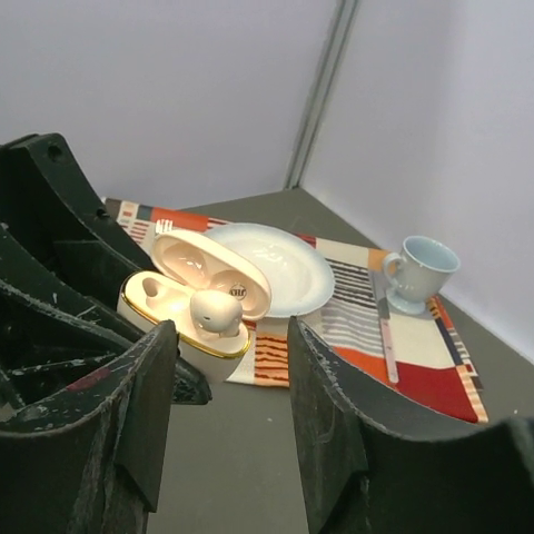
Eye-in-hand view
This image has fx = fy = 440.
Checking: how far is the earbud near (x=215, y=310) from the cream charging case near (x=193, y=261)?
Answer: About 3.0 centimetres.
How wide is the earbud from the gripper's point of view?
Answer: About 1.8 centimetres.
How much distance separates the camera from the earbud?
Answer: About 15.3 centimetres.
How far back from the lens is the cream charging case?
Answer: About 17.4 centimetres.
